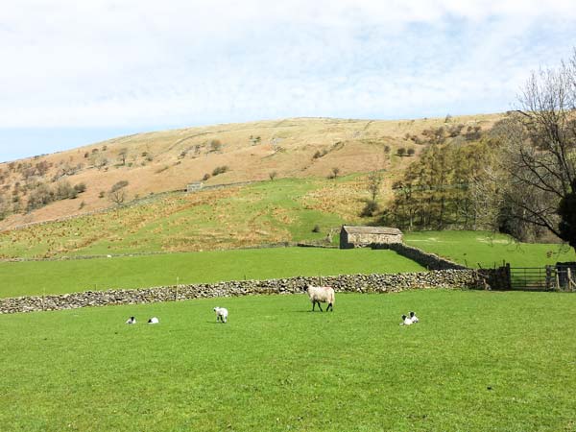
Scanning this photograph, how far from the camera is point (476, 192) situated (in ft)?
254

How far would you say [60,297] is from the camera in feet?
125

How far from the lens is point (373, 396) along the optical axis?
1232 cm

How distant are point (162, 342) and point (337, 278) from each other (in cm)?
2196

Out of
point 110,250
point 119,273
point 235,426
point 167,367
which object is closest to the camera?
point 235,426

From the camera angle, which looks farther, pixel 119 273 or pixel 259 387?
pixel 119 273

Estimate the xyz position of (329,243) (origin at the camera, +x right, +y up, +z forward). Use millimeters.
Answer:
(6435, -4216, 74500)

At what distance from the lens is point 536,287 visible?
3712cm

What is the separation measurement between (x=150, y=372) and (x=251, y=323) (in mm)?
9202

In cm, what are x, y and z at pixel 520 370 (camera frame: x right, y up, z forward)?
(659, -436, 1369)

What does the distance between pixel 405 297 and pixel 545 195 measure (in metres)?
20.7

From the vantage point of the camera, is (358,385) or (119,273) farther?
(119,273)

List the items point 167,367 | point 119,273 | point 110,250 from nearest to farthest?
1. point 167,367
2. point 119,273
3. point 110,250

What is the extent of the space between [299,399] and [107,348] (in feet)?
33.9

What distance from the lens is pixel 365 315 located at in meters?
25.2

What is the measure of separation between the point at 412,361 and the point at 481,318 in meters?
9.09

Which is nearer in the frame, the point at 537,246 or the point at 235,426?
the point at 235,426

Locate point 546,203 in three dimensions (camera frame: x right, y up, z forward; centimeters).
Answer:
(2460, 123, 4597)

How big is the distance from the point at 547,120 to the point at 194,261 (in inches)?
1419

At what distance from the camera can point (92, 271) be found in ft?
165

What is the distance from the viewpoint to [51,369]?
54.2 feet

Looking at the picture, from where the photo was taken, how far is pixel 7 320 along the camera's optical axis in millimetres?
31797

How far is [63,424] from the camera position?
1151 centimetres
